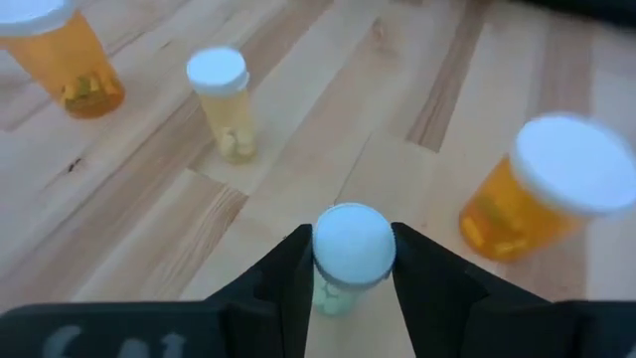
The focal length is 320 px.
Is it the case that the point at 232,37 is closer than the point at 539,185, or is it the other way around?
the point at 539,185

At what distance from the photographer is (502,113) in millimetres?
226

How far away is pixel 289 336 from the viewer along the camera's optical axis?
66mm

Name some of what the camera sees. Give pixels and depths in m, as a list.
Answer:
- narrow bottle (353, 242): 0.102 m

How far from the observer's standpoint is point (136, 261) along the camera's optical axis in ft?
0.528

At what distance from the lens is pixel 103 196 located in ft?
0.588

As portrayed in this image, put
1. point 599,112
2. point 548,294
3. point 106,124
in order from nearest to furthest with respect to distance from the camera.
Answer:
1. point 548,294
2. point 106,124
3. point 599,112

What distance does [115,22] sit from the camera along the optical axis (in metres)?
0.266

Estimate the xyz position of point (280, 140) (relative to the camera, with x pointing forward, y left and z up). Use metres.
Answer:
(0.205, 0.026, 0.026)

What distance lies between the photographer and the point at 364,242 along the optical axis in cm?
10.2

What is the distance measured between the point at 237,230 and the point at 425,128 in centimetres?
13.7

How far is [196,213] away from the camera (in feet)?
0.578

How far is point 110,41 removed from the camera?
252 millimetres

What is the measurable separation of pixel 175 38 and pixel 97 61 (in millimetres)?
82

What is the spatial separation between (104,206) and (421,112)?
20.5 cm

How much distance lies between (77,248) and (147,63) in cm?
14.6

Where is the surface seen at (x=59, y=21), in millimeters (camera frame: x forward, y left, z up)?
(161, 132, 81)

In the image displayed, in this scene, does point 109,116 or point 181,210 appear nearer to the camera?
point 181,210
